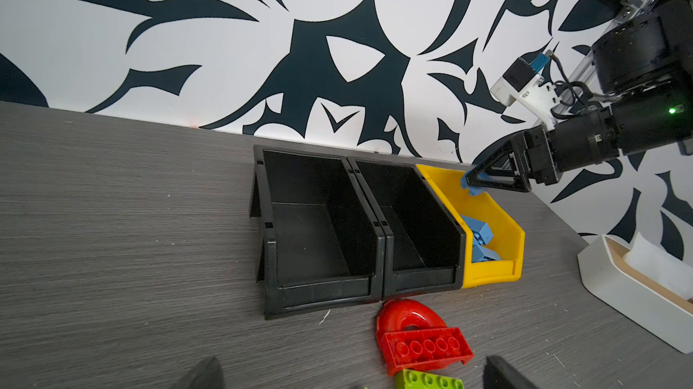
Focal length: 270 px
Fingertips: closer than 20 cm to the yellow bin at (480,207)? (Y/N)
N
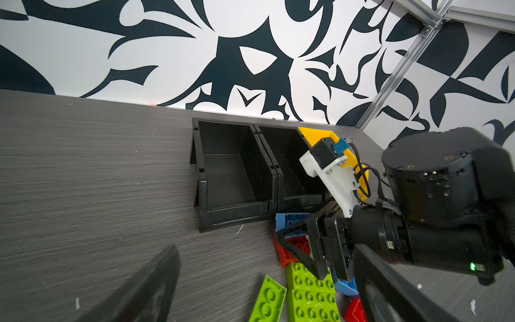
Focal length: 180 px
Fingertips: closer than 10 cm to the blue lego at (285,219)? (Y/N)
N
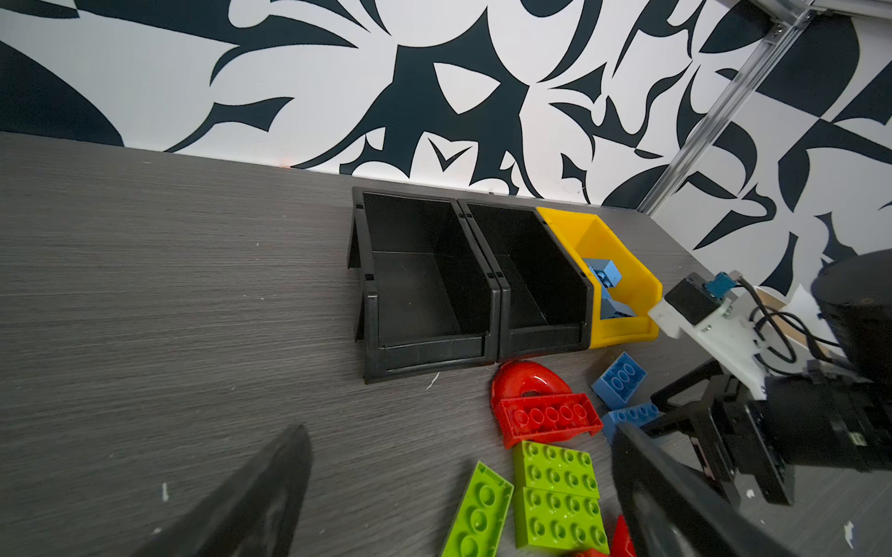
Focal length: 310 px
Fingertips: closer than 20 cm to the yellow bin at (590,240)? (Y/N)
N
